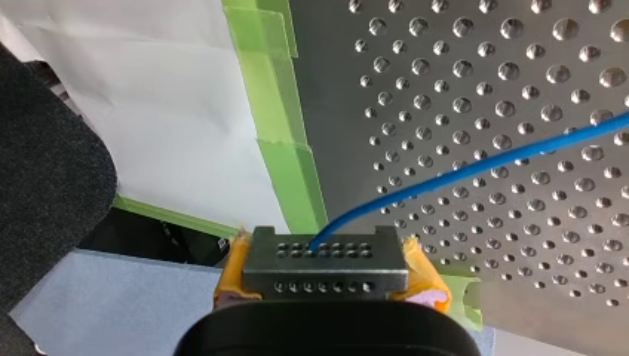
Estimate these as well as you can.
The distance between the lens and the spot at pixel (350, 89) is 25.0 centimeters.
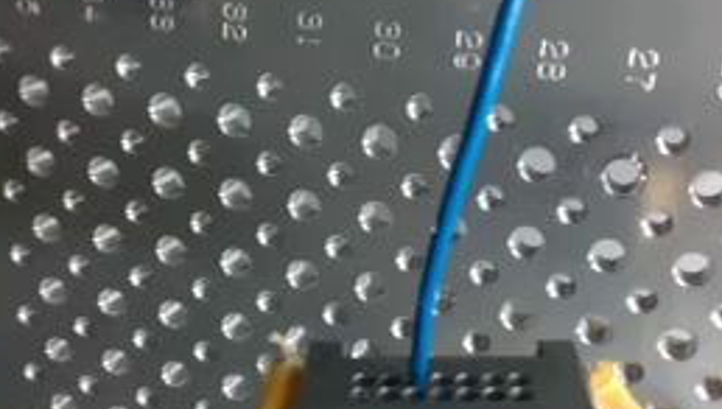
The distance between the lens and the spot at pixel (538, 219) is 20.5 centimeters.
